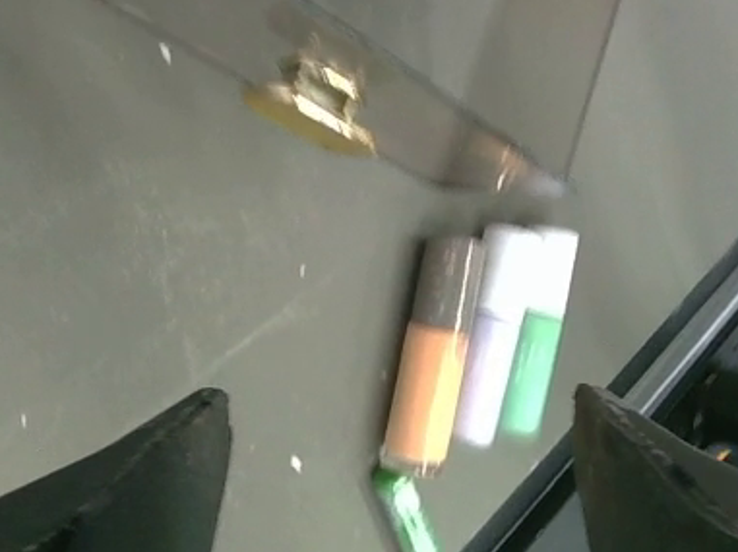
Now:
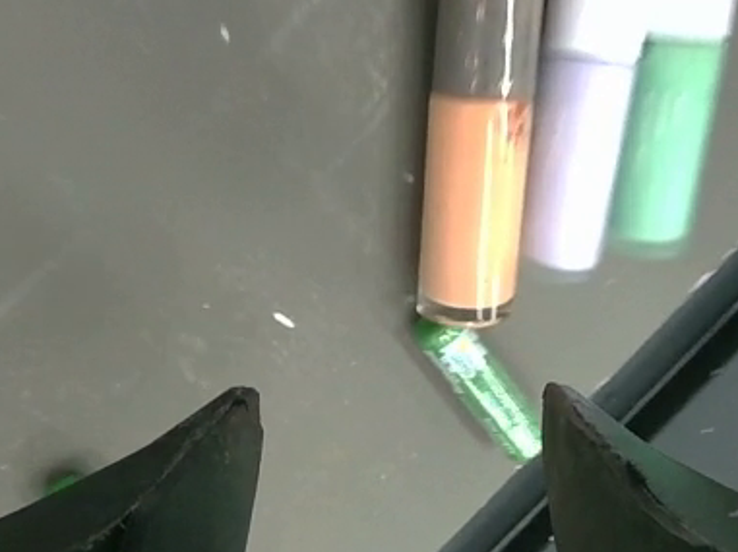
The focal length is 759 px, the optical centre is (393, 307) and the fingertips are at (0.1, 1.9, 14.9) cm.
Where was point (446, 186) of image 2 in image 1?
[415, 380]
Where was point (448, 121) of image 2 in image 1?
[420, 341]
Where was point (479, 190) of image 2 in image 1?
[437, 385]
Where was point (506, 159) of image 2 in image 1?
[452, 368]
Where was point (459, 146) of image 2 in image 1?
[426, 357]
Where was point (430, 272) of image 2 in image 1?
[396, 436]
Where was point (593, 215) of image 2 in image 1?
[493, 410]
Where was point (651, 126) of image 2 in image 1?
[524, 361]
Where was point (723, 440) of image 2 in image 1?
out of view
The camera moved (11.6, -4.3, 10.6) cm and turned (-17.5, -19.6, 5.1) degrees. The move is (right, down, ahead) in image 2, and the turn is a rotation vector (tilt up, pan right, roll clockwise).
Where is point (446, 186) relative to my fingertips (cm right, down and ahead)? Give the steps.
Same point in image 1: (415, 380)
Lens distortion: small
With the camera's turn undone = (415, 380) rotated by (17.5, 19.6, -5.1) degrees = (689, 125)
Parallax in x = 689 − 446 = 243 px
Pixels from centre = 689 − 393 = 296 px
Depth = (focal length × move right − pixels from centre × move ahead) ÷ parallax = (759 × 11.6 − 296 × 10.6) ÷ 243 = (8804.4 − 3137.6) ÷ 243 = 5666.8 ÷ 243 = 23.3 cm
Right of the camera = (x − centre x) × depth ÷ focal length = (446 − 393) × 23.3 ÷ 759 = 1.6 cm
Down from the camera = (y − centre y) × depth ÷ focal length = (186 − 307) × 23.3 ÷ 759 = -3.7 cm
From the fingertips = (right, down, depth) − fingertips = (1.6, -3.7, 23.3) − (0.1, 1.9, 14.9) = (1.5, -5.6, 8.4) cm
Would the fingertips close on that exact spot? no
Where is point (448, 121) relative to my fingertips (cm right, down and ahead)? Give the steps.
Same point in image 1: (420, 341)
Lens distortion: small
With the camera's turn undone = (420, 341) rotated by (17.5, 19.6, -5.1) degrees = (694, 80)
Parallax in x = 694 − 448 = 246 px
Pixels from centre = 694 − 393 = 301 px
Depth = (focal length × move right − pixels from centre × move ahead) ÷ parallax = (759 × 11.6 − 301 × 10.6) ÷ 246 = (8804.4 − 3190.6) ÷ 246 = 5613.8 ÷ 246 = 22.8 cm
Right of the camera = (x − centre x) × depth ÷ focal length = (448 − 393) × 22.8 ÷ 759 = 1.7 cm
Down from the camera = (y − centre y) × depth ÷ focal length = (121 − 307) × 22.8 ÷ 759 = -5.6 cm
From the fingertips = (right, down, depth) − fingertips = (1.7, -5.6, 22.8) − (0.1, 1.9, 14.9) = (1.6, -7.5, 7.9) cm
Would the fingertips close on that exact spot? no
